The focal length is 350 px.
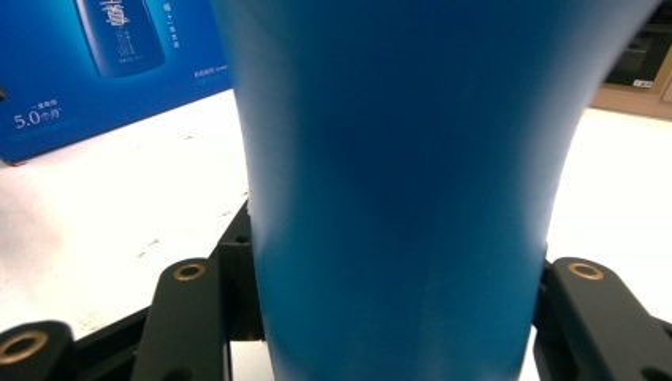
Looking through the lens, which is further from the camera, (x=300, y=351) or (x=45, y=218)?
(x=45, y=218)

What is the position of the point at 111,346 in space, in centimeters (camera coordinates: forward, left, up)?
(6.6, 4.3, -3.0)

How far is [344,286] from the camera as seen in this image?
0.056 m

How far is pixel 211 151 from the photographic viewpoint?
0.958 ft

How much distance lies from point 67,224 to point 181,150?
0.347 feet

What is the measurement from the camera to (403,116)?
1.68 inches

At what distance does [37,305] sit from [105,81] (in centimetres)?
22.9

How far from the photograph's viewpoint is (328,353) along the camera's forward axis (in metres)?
0.064

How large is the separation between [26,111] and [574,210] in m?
0.413

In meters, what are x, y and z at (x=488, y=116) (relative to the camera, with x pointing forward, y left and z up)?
(0.043, -0.019, 0.009)

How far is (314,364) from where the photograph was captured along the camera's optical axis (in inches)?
2.63

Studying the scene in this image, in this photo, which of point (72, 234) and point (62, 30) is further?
point (62, 30)

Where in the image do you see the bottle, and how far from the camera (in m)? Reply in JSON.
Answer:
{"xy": [397, 191], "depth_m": 0.047}

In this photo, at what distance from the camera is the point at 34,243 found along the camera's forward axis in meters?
0.203

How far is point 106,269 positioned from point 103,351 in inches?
5.59

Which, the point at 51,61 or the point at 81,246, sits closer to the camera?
the point at 81,246

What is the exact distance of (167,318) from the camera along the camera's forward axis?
0.060 meters

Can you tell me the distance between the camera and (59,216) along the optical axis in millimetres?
224
